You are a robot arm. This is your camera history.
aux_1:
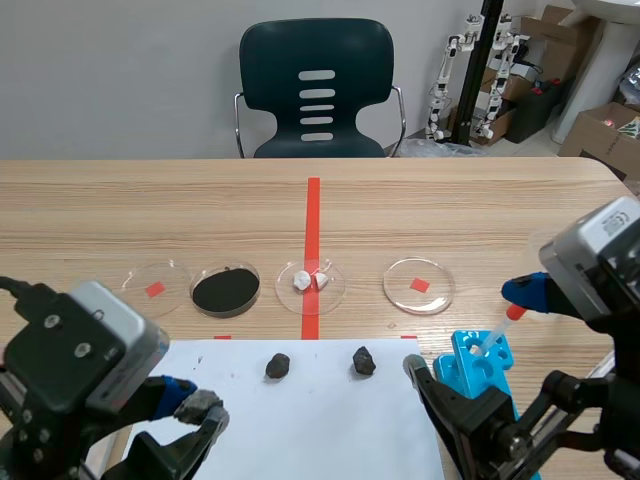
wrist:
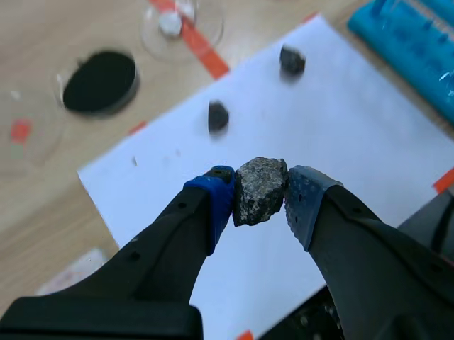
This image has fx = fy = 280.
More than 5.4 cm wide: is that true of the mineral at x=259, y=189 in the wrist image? No
